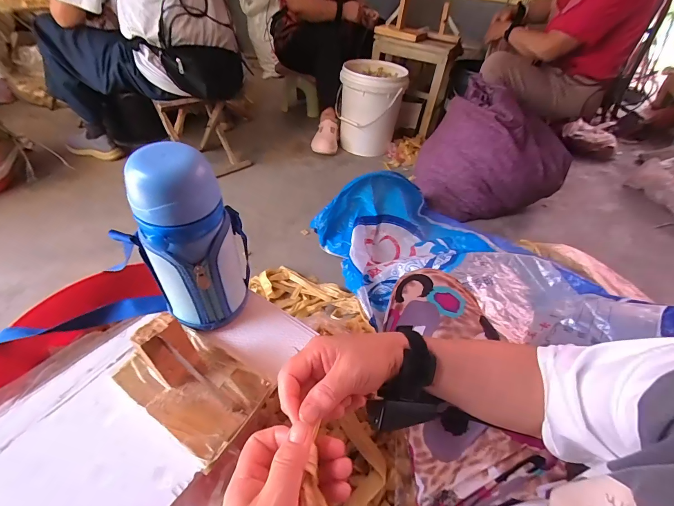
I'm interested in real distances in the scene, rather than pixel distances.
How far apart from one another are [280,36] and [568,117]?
4.371 feet

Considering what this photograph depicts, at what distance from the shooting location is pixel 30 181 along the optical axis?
117.1 centimetres

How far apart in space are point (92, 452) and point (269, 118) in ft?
5.47

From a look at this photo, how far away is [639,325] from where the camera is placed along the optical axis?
1.770ft

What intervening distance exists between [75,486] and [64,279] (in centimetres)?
79.0

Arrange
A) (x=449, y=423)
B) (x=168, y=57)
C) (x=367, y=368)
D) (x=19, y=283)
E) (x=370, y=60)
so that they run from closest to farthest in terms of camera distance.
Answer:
1. (x=367, y=368)
2. (x=449, y=423)
3. (x=19, y=283)
4. (x=168, y=57)
5. (x=370, y=60)

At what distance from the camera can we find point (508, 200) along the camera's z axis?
120.5 centimetres

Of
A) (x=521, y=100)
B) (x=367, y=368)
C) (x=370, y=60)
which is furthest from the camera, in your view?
(x=370, y=60)

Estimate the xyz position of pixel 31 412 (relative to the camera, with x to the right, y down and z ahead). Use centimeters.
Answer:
(-29.6, 15.4, 31.3)

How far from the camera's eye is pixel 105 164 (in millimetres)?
1291

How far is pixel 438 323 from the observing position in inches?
17.02

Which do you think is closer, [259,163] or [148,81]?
[148,81]

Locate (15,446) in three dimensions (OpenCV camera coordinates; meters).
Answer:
(-0.291, 0.175, 0.292)

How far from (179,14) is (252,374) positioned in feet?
3.55

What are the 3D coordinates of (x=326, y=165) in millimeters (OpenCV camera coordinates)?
(-45, -388, 1434)

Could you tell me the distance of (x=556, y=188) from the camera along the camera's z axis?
1.23 metres

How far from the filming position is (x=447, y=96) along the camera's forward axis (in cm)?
155.2

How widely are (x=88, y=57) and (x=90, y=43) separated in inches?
1.57

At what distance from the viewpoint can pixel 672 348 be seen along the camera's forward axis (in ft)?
0.81

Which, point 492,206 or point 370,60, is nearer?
point 492,206

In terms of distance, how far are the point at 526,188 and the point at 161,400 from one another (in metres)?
1.27

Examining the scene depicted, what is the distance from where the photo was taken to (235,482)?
0.23 m
